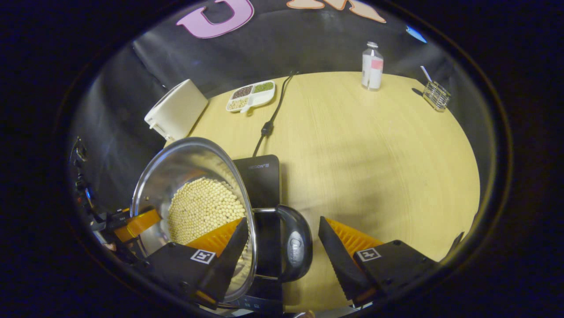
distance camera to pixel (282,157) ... 26cm.
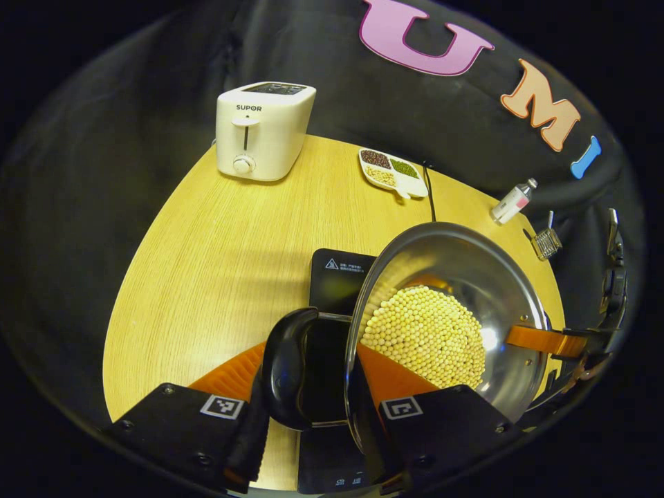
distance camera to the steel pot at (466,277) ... 21cm.
